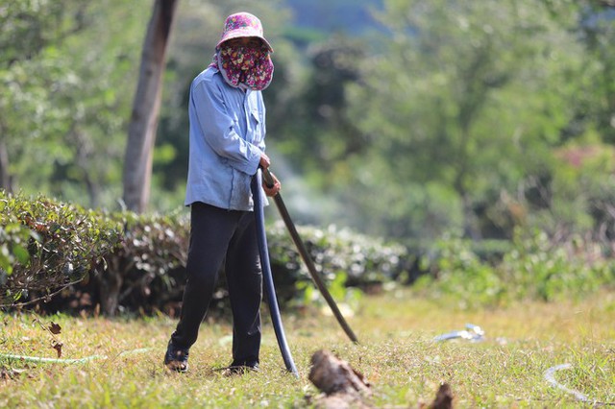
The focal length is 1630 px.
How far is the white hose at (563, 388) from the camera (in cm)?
818.0
